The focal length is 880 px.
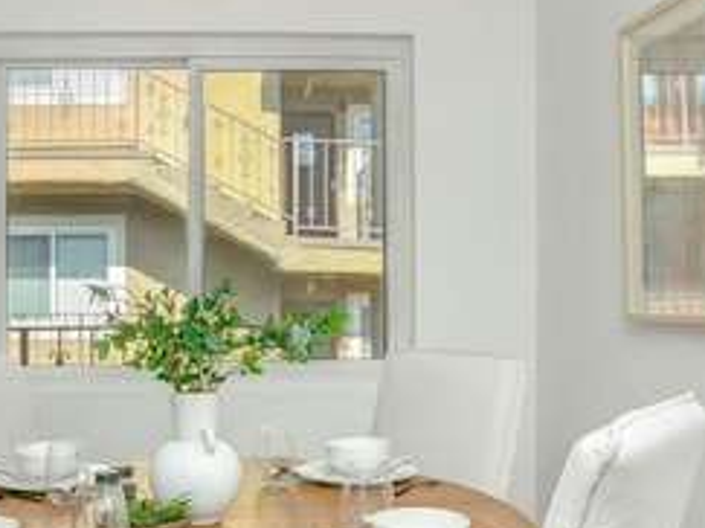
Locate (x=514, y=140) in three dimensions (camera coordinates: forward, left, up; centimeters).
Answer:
(322, -51, 41)

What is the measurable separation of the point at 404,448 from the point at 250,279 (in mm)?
1038

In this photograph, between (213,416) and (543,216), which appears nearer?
(213,416)

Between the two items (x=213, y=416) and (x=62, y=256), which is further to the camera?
(x=62, y=256)

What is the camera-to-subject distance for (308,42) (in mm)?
3111

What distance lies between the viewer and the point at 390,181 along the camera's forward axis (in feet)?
10.5

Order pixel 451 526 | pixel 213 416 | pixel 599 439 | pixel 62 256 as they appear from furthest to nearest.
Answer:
pixel 62 256, pixel 213 416, pixel 451 526, pixel 599 439

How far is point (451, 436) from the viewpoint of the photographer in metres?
2.22

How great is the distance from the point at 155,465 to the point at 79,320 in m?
1.51

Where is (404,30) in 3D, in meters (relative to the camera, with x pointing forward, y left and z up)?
(3.15, -0.15, 0.79)

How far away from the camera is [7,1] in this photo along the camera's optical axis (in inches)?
111

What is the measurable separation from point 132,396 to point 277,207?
834mm

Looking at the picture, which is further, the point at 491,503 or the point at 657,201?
the point at 657,201

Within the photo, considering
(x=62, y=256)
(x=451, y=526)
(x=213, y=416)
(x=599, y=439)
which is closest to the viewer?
(x=599, y=439)

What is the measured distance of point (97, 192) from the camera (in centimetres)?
295

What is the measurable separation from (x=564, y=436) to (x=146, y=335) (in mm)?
1742

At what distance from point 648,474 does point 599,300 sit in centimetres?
175

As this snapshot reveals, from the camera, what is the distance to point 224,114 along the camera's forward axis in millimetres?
3073

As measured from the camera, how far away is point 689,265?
2292 mm

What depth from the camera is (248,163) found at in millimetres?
3109

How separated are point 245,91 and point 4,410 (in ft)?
4.76

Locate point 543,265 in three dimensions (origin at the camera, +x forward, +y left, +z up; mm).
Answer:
(3169, -601, -11)

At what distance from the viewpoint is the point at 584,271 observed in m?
2.88
